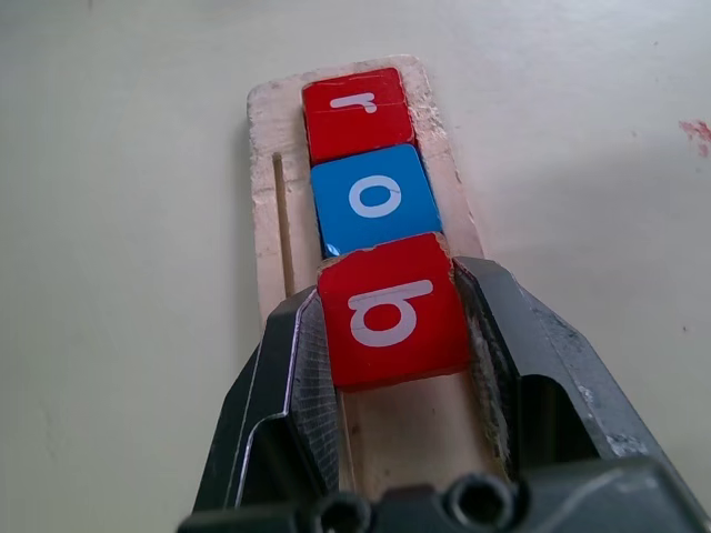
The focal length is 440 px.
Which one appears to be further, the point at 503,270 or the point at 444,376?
the point at 444,376

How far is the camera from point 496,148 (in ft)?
0.440

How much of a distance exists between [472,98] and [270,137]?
2.64 inches

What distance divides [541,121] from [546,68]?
0.024m

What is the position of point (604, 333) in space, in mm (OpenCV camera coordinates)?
(63, 17, 107)

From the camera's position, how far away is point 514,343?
65 mm

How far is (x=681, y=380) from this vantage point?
101 mm

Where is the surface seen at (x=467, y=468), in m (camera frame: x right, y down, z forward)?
(0.026, 0.045, 0.096)

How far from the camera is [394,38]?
15.7cm

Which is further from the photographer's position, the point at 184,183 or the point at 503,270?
the point at 184,183

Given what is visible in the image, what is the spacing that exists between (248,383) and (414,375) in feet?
0.136

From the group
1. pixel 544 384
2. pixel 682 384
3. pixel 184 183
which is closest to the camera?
pixel 544 384

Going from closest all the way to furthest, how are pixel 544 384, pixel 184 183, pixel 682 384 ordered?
pixel 544 384, pixel 682 384, pixel 184 183

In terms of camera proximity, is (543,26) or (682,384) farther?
(543,26)

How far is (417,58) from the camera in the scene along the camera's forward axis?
153mm

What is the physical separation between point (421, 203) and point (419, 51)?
0.230ft

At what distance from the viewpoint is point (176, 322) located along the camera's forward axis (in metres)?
0.119

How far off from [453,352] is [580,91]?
0.340 ft

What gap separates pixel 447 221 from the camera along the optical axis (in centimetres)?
11.8

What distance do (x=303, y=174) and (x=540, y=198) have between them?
6.9cm

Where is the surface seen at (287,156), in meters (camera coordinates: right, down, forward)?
(-0.019, -0.033, 0.131)

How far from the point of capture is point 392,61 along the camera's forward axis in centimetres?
14.4

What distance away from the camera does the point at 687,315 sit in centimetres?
10.7
